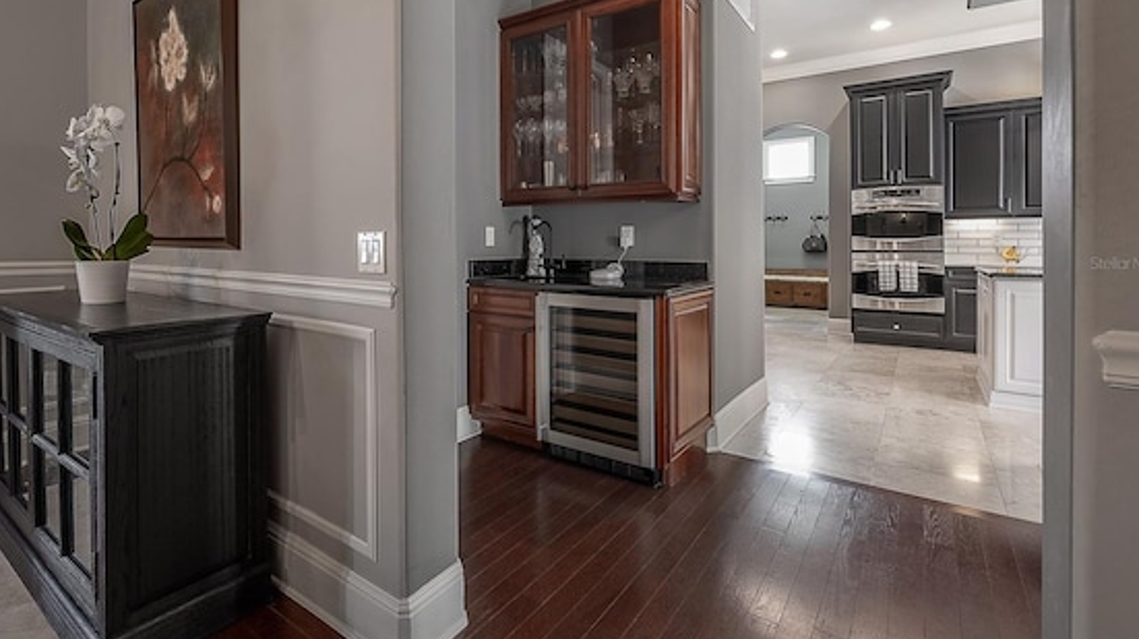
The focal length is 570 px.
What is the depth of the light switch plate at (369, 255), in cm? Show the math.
Endpoints: (371, 230), (371, 274)
Real size: about 12.3 cm
Apparent size = 274 - 230 = 44 px
Depth = focal length * real size / apparent size = 570 * 12.3 / 44 = 159.3 cm
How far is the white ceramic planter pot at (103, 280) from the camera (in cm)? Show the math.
Endpoints: (75, 278), (129, 278)
Real size: about 19.5 cm
Apparent size = 129 - 75 = 54 px
Depth = focal length * real size / apparent size = 570 * 19.5 / 54 = 205.8 cm
